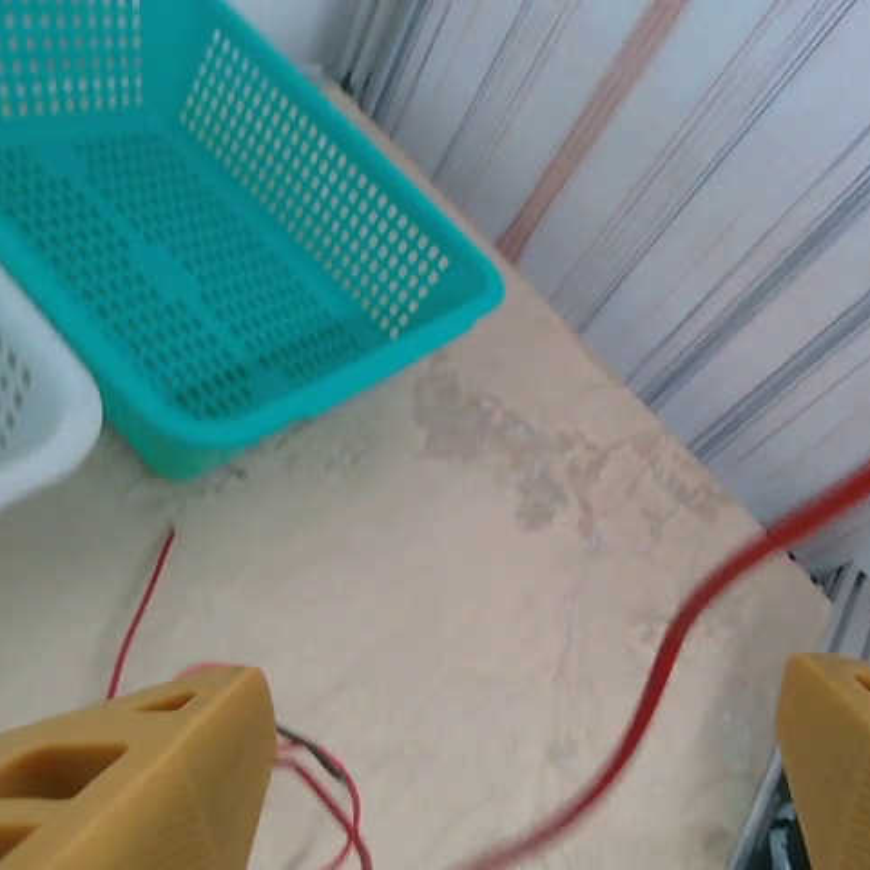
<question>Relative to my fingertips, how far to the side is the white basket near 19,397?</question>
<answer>Something like 21.4 cm to the left.</answer>
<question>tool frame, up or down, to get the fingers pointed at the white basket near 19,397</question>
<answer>It's down.</answer>
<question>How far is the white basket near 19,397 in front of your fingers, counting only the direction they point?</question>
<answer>20.4 cm along the approach axis.</answer>
